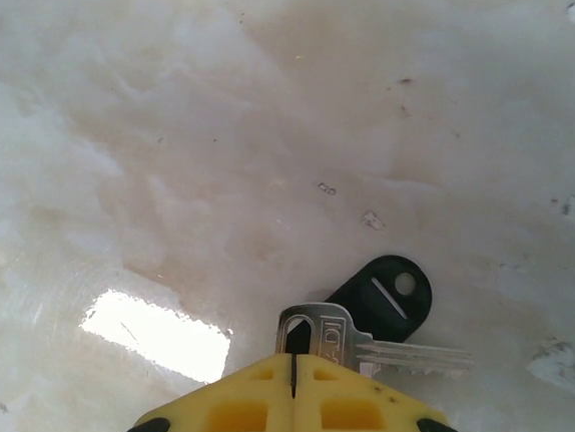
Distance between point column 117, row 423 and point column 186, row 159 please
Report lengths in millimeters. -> 80 millimeters
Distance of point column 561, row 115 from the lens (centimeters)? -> 10.7 centimeters
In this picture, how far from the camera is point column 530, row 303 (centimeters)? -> 10.5 centimeters
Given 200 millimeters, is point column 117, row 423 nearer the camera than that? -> Yes
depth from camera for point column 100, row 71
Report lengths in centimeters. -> 11.9 centimeters
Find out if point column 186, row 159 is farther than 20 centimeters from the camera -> No
